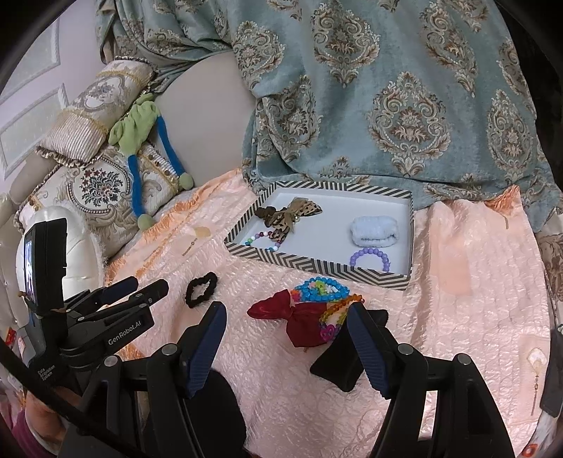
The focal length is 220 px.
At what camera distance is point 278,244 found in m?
0.406

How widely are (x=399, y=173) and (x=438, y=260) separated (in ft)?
0.828

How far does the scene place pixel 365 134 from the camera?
17.41 inches

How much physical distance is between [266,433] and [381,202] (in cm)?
46.3

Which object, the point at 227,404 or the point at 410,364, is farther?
the point at 227,404

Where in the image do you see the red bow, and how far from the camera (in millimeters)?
(299, 317), 269 millimeters

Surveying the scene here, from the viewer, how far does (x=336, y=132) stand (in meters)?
0.474

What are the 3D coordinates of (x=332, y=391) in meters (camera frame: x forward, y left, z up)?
(0.203, -0.055, -0.160)

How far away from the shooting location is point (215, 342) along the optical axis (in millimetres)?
92

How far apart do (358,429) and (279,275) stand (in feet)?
0.855

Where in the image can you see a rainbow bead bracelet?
(338, 310)

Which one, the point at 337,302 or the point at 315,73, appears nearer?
the point at 337,302

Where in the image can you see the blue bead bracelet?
[322,289]

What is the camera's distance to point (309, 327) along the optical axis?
0.252 m

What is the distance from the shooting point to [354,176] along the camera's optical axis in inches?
19.19

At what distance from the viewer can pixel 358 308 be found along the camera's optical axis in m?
0.105

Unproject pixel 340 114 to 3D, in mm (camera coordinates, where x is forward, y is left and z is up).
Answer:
(446, -139, 333)

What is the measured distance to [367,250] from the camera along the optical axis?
34.3 cm

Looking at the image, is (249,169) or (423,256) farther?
(249,169)
